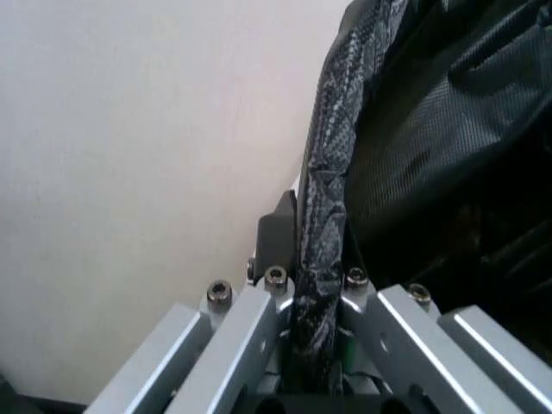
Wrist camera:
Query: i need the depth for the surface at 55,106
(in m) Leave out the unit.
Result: 0.338
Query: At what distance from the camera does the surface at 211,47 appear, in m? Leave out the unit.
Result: 0.331
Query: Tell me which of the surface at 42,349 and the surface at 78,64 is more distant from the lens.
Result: surface at 42,349
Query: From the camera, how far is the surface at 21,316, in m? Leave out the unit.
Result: 0.402
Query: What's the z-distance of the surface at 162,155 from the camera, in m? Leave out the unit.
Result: 0.359
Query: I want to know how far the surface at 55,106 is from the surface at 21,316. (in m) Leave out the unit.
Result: 0.242
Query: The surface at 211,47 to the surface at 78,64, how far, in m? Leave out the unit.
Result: 0.160
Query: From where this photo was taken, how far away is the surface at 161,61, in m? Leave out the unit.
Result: 0.332
